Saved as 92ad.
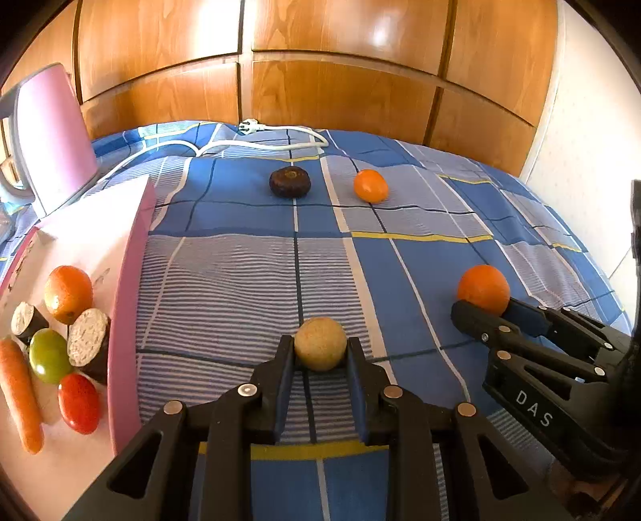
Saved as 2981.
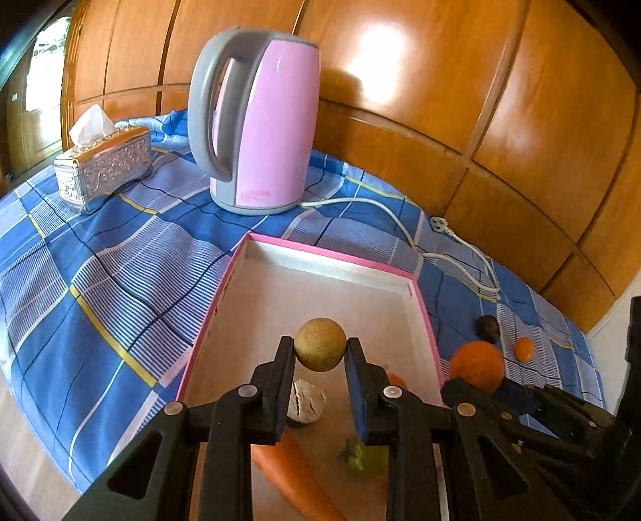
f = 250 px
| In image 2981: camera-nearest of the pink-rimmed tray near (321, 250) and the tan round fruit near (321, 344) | The tan round fruit |
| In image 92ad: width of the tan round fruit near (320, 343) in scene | 2.5 centimeters |
